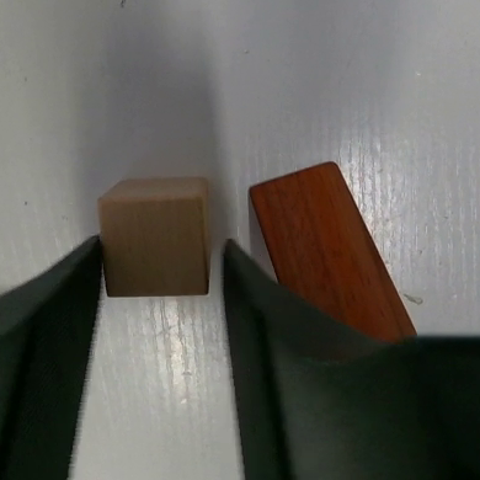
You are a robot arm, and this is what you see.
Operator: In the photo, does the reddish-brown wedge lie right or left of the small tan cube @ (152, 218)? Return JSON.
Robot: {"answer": "right"}
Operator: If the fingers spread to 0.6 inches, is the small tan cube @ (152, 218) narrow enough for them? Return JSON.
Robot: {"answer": false}
